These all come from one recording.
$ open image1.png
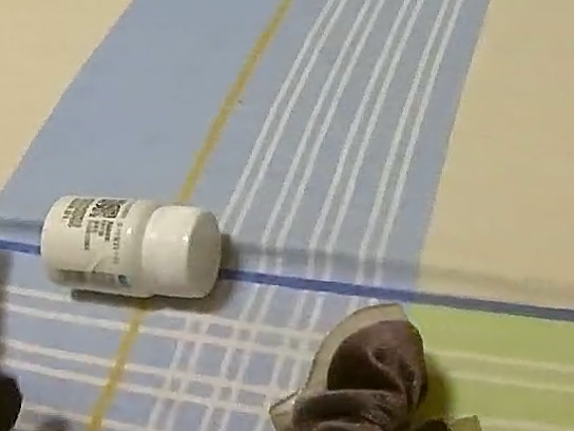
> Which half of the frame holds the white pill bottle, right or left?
Left.
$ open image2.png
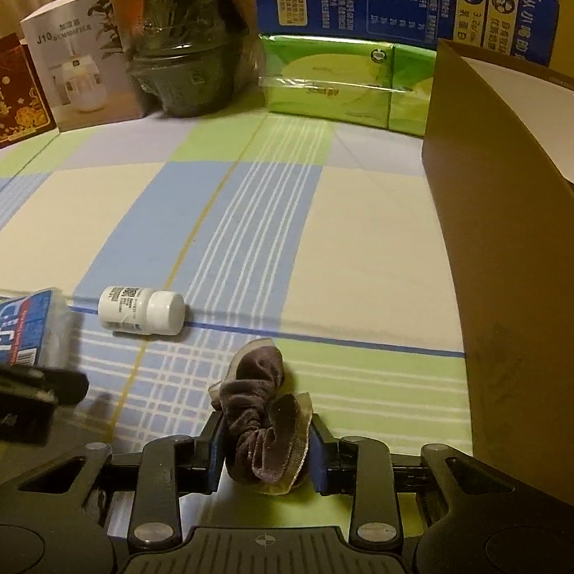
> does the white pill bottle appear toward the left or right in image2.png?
Left.
